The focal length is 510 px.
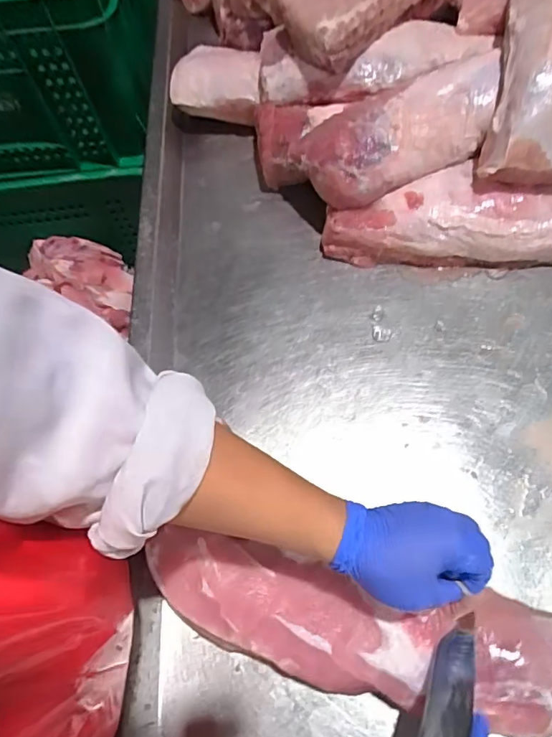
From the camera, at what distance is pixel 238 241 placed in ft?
2.430

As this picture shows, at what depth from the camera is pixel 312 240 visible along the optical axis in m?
0.737

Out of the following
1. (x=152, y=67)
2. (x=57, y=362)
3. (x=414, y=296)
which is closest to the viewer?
(x=57, y=362)

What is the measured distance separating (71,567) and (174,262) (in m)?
0.475

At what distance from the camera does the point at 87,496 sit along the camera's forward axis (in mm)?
323

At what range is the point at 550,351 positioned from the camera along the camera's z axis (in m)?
0.597

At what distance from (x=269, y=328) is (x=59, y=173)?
527 millimetres

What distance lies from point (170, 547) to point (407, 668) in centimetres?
23.6

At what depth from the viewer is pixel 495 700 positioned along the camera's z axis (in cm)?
38.1

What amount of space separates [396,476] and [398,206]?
0.348 meters

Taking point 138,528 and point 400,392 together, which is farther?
point 400,392

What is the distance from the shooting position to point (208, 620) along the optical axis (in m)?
0.435

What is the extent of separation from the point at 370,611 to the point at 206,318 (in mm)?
408

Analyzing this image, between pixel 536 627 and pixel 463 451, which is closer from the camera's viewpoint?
pixel 536 627

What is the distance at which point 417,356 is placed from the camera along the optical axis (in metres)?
0.617

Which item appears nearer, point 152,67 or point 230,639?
point 230,639

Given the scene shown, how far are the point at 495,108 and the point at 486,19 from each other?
0.192 meters

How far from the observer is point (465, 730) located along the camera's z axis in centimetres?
34.6

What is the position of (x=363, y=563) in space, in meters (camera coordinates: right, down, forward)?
(0.066, 0.147, 0.363)

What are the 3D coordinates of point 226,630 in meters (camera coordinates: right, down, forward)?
(-0.043, 0.232, 0.428)

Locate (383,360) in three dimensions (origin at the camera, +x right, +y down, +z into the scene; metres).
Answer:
(0.132, -0.007, 0.619)

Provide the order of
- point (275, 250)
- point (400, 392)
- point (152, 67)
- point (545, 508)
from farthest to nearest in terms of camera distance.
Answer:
point (152, 67) > point (275, 250) > point (400, 392) > point (545, 508)

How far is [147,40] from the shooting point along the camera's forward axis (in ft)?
2.798
